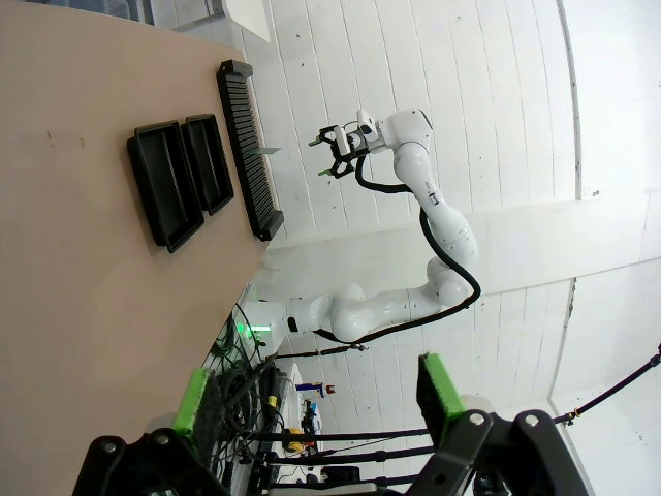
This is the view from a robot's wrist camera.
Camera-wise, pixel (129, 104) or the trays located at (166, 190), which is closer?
pixel (129, 104)
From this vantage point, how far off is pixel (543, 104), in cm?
182.1 centimetres
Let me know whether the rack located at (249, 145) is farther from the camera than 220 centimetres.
no
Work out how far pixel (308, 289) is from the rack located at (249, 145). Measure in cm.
145.4 centimetres
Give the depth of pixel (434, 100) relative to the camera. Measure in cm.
189.5 centimetres
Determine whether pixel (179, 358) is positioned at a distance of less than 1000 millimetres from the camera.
yes
